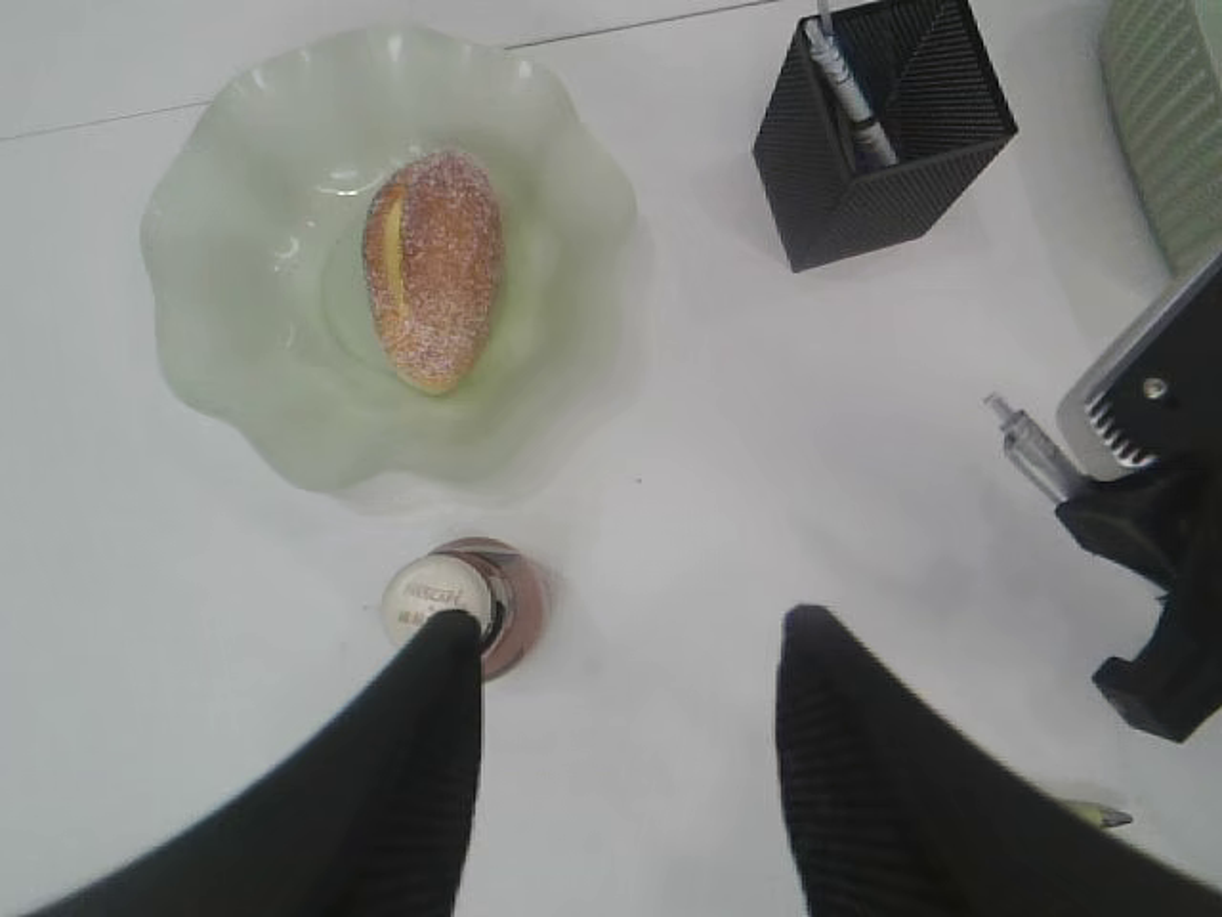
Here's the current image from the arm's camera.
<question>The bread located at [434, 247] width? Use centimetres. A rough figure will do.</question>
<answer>6 centimetres, roughly.</answer>
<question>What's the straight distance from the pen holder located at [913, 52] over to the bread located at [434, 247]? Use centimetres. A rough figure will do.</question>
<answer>About 24 centimetres.</answer>
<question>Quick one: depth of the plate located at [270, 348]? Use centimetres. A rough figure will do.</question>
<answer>Around 45 centimetres.</answer>
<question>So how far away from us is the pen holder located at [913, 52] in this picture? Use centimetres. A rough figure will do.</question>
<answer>Close to 44 centimetres.</answer>
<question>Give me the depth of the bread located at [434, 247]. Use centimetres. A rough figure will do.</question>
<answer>41 centimetres or so.</answer>
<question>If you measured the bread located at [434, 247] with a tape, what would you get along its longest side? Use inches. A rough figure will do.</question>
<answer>Best guess, 4 inches.</answer>
